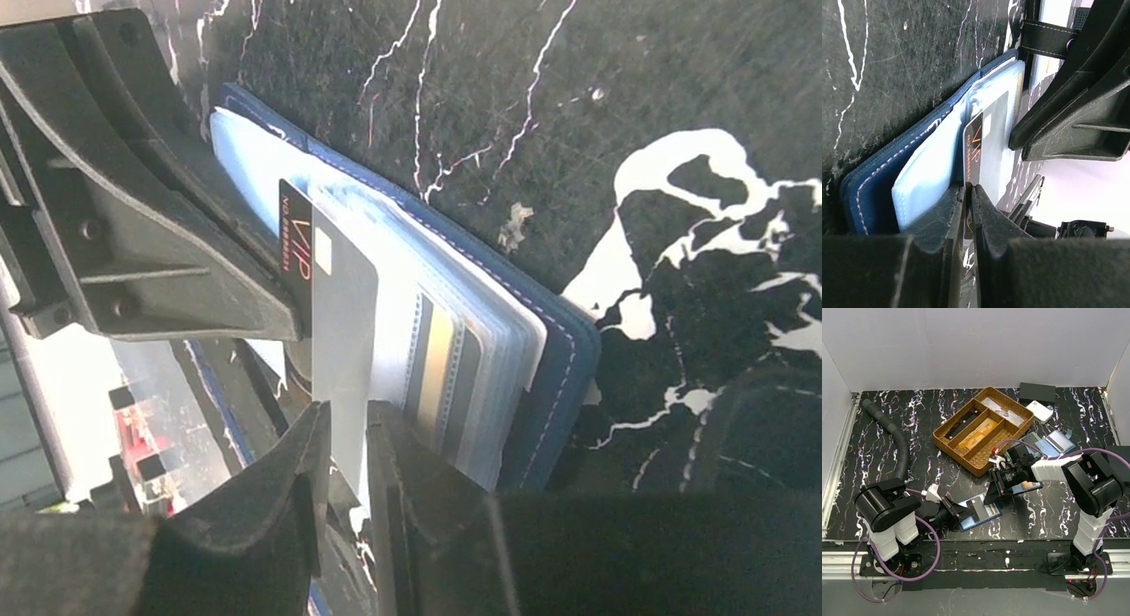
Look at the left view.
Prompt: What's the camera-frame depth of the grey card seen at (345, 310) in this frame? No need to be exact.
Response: 6 in

